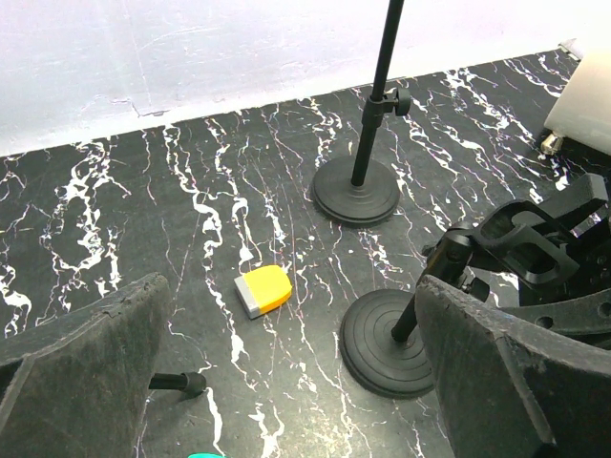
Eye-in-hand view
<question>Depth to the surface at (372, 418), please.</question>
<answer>37.6 cm</answer>
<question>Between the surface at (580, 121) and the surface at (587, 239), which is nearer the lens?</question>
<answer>The surface at (587, 239)</answer>
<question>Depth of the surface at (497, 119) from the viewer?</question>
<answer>64.2 cm</answer>
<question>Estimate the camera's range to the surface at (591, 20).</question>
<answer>77.6 cm</answer>
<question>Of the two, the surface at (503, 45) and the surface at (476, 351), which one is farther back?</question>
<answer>The surface at (503, 45)</answer>
